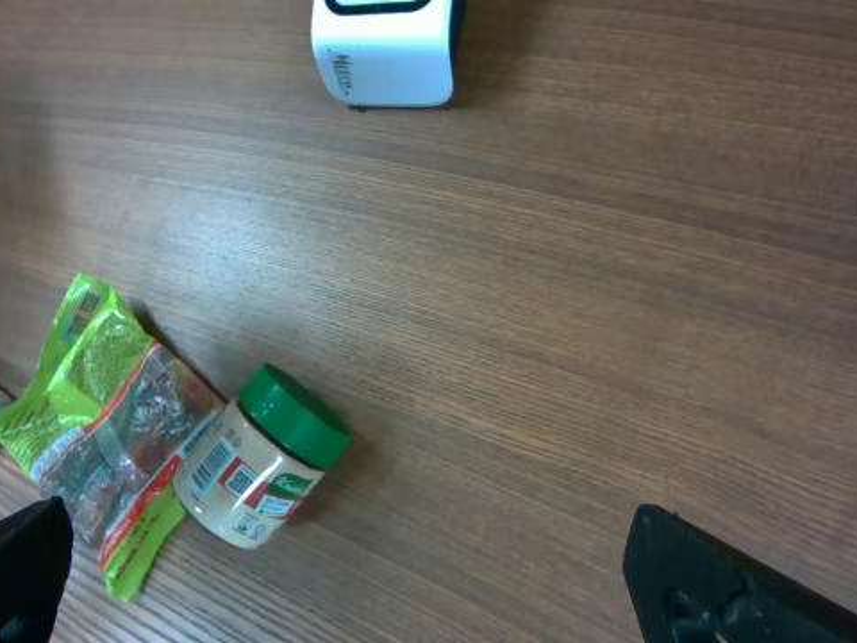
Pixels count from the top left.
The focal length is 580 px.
> Is the green packet at (100, 427) less than 100 mm from the gripper's fingertips? (yes/no)
No
> What is the Euclidean distance from the gripper fingertips to the green lid at (295, 418)? Answer in a sentence.
The green lid at (295, 418) sits 205 mm from the gripper's fingertips.
